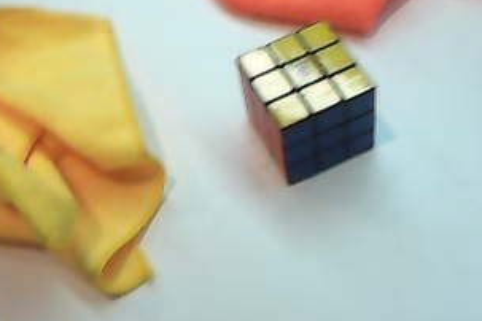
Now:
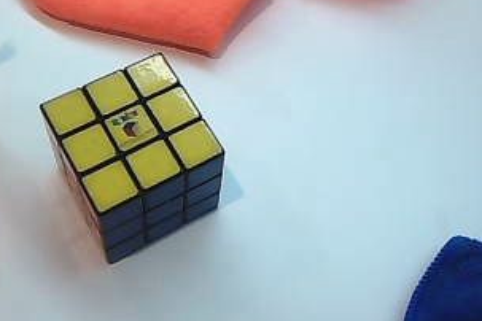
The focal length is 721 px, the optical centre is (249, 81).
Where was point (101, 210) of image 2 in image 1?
[282, 126]
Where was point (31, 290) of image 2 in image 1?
[230, 204]
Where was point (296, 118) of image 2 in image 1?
[439, 81]
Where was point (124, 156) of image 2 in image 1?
[299, 90]
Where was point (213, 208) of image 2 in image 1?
[371, 147]
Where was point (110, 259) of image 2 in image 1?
[290, 180]
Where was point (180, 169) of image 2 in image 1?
[341, 99]
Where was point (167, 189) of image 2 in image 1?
[332, 116]
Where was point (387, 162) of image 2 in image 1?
out of view
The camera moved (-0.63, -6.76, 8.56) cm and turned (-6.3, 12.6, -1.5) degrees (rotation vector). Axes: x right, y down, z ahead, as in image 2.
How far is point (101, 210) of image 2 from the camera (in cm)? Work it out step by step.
In image 1: (282, 126)
Lens distortion: small
Corrected for the turn = (282, 126) rotated by (6.3, -12.6, 1.5) degrees = (122, 45)
Disparity in y = 45 − 210 = -165 px
Pixels from centre = 45 − 81 = -36 px
Depth = (focal length × move down − pixels from centre × move ahead) ÷ disparity = (721 × (-6.76) − (-36) × 8.56) ÷ (-165) = (-4873.96 − (-308.16)) ÷ (-165) = -4565.8 ÷ (-165) = 27.7 cm
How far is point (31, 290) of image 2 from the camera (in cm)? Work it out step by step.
In image 1: (230, 204)
Lens distortion: small
Corrected for the turn = (230, 204) rotated by (6.3, -12.6, 1.5) degrees = (67, 123)
Disparity in y = 123 − 290 = -167 px
Pixels from centre = 123 − 81 = 42 px
Depth = (focal length × move down − pixels from centre × move ahead) ÷ disparity = (721 × (-6.76) − 42 × 8.56) ÷ (-167) = (-4873.96 − 359.52) ÷ (-167) = -5233.48 ÷ (-167) = 31.3 cm
